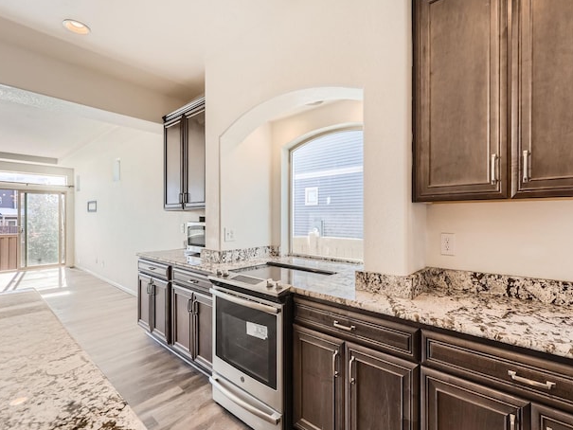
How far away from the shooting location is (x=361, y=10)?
1746mm

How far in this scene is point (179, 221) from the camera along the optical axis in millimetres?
4115

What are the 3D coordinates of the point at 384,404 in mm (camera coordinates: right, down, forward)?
(475, 925, 1411)

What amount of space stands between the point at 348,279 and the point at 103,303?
14.3 ft

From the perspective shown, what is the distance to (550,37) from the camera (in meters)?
1.26

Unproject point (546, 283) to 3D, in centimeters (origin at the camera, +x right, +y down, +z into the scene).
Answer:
(132, 35, 147)

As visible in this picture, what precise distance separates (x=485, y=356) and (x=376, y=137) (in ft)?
3.86

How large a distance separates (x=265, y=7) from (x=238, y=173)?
135cm

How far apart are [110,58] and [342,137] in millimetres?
2261

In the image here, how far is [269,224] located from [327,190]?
74 centimetres

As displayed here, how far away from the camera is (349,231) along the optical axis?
107 inches

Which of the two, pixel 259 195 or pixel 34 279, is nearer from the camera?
pixel 259 195

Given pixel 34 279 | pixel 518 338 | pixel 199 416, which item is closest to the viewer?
pixel 518 338

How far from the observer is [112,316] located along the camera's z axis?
407cm

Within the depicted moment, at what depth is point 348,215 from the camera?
9.03ft

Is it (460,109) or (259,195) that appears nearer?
(460,109)

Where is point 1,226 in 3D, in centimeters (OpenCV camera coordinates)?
(-694, 29, 722)

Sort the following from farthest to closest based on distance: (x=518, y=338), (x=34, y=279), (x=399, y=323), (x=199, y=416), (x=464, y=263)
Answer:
(x=34, y=279) → (x=199, y=416) → (x=464, y=263) → (x=399, y=323) → (x=518, y=338)

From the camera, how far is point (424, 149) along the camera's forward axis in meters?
1.58

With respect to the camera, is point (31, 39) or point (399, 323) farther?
point (31, 39)

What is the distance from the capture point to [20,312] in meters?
1.25

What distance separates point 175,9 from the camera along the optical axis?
6.90 feet

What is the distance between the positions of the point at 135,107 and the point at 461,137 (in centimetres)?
319
